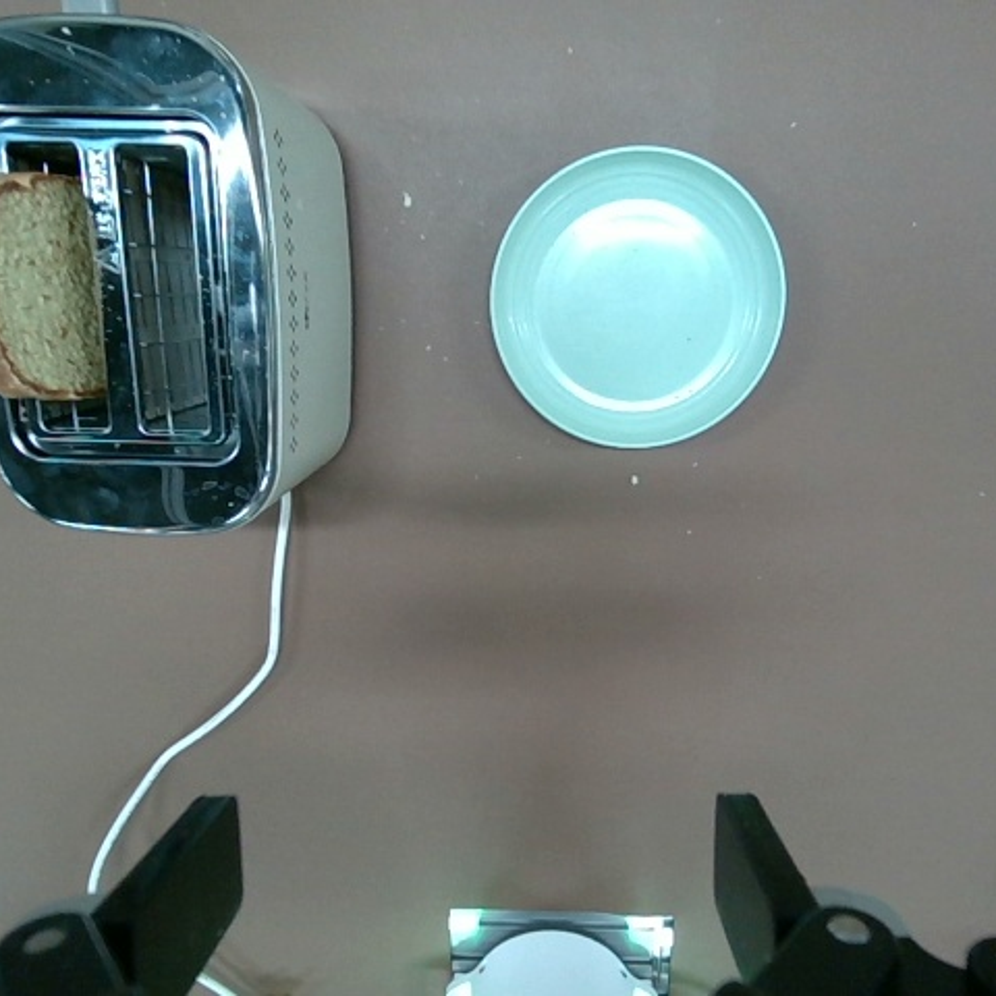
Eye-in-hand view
[INFO] distance from fingertips to the slice seen at (15,229) (cm): 35.4
[INFO] vertical aim offset for the toaster, gripper frame (cm; count down as positive): -19.5
[INFO] side offset the toaster (cm; count right as positive): -14.1
[INFO] depth to the toaster (cm): 38.1
